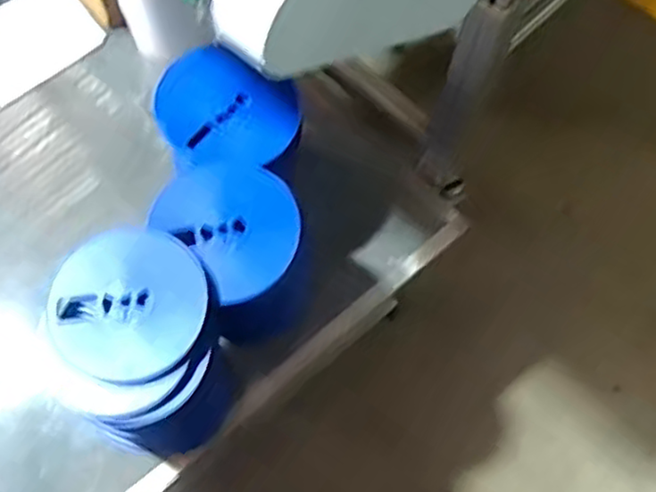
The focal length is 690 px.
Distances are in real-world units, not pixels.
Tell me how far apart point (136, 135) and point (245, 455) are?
61.3 centimetres

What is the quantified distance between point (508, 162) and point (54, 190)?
95.1cm

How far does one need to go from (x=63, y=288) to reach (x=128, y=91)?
0.504 metres

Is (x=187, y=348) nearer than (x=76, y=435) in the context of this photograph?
Yes

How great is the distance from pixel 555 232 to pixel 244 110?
2.889 feet

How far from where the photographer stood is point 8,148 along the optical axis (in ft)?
3.626

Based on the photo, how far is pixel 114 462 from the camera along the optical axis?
36.42 inches

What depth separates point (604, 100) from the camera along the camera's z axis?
1.681 m

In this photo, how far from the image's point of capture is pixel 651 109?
67.26 inches

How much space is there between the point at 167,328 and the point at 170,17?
1.813 feet

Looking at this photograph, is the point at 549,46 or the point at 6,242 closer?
the point at 6,242

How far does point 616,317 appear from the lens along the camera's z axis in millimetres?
1458

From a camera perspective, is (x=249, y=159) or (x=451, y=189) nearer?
(x=249, y=159)

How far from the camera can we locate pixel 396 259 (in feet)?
3.384

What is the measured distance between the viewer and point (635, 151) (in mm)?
1643

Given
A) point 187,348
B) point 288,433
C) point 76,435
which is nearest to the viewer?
point 187,348

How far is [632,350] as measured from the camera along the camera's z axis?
143.7 cm

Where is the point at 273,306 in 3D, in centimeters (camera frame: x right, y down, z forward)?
(-8.0, 8.8, 98.6)

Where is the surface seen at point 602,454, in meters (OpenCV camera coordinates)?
(0.525, 0.403, 1.348)

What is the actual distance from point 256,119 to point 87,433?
48.3 cm

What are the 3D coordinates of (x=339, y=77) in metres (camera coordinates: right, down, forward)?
(0.018, -0.304, 1.274)

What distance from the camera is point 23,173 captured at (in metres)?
1.092

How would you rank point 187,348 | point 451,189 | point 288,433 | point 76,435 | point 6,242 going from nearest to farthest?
point 187,348 → point 76,435 → point 6,242 → point 288,433 → point 451,189
